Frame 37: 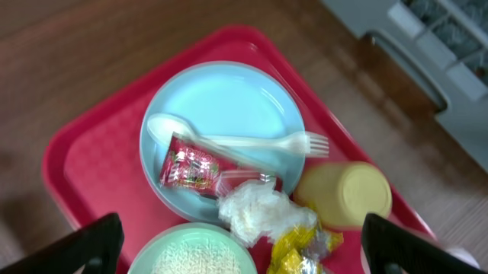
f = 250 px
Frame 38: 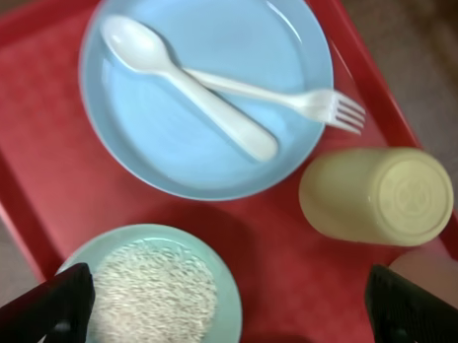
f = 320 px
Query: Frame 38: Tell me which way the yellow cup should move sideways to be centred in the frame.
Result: Left
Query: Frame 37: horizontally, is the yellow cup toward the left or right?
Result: Right
